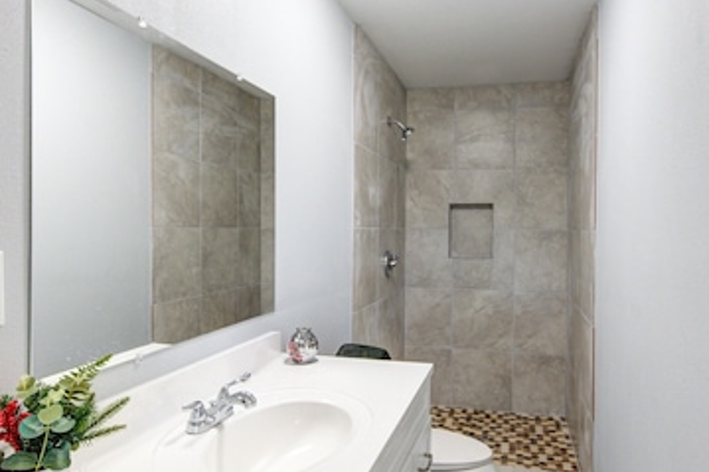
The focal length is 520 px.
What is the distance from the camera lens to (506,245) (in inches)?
138

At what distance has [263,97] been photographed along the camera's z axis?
5.55ft

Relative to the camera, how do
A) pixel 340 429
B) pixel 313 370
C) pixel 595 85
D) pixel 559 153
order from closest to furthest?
pixel 340 429, pixel 313 370, pixel 595 85, pixel 559 153

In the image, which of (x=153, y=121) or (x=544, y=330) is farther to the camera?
(x=544, y=330)

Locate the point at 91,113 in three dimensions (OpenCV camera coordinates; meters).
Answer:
(-0.53, -0.25, 1.11)

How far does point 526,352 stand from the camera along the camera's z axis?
346 cm

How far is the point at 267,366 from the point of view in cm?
163

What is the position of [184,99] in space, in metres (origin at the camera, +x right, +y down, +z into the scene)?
(-0.43, -0.35, 1.37)

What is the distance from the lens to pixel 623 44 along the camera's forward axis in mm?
1660

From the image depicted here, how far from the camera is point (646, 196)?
4.43ft

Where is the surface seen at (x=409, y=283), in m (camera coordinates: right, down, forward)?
(0.41, 0.33, 3.70)

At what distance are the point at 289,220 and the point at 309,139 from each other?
0.36 metres

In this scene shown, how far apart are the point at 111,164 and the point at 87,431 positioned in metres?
0.56

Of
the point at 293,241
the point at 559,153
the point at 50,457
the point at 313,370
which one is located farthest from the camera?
the point at 559,153

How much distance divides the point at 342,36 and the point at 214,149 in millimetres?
1154

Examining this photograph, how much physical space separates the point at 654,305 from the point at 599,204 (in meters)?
0.96

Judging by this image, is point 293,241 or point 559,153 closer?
point 293,241

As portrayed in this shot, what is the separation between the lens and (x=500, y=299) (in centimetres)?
353

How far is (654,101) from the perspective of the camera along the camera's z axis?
4.13 ft

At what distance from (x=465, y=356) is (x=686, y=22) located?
2.87 metres

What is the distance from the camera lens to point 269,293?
1.71 meters

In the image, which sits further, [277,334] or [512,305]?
[512,305]

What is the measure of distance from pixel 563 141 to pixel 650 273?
2265mm
